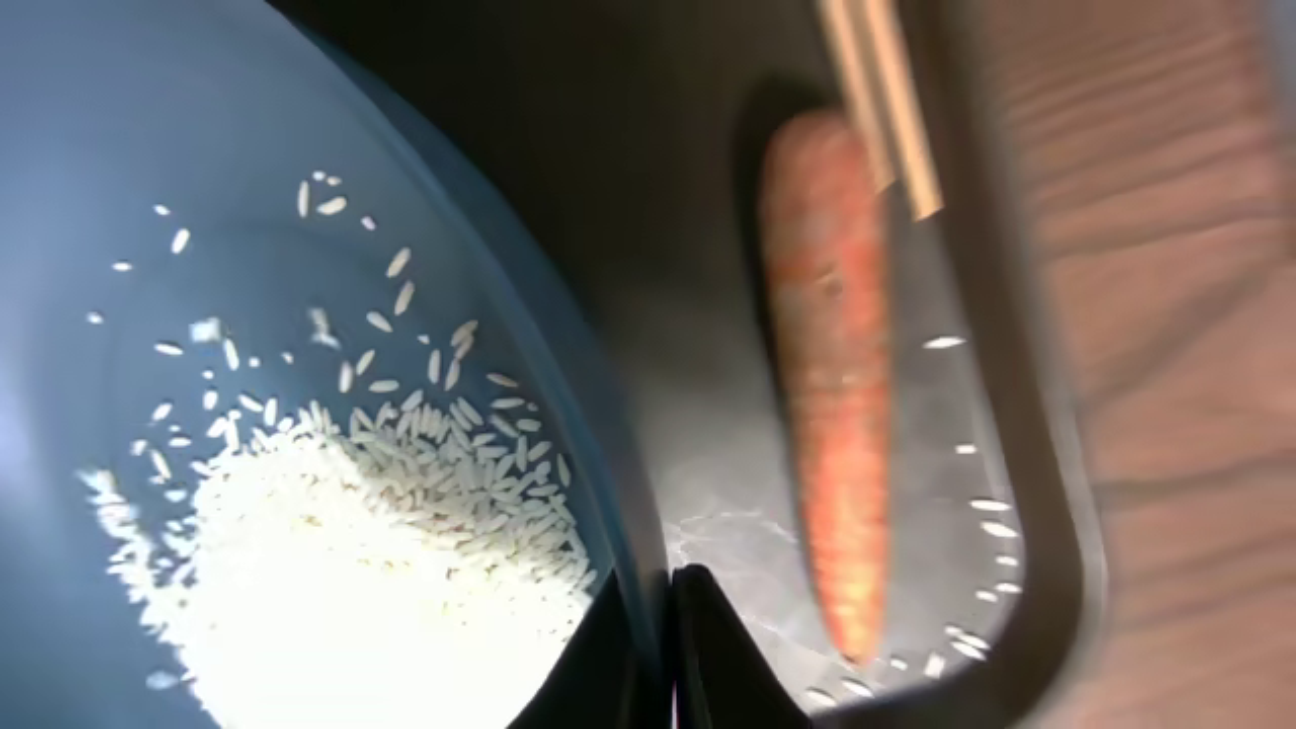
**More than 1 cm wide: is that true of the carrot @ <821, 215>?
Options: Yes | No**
Yes

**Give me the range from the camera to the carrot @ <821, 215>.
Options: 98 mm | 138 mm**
138 mm

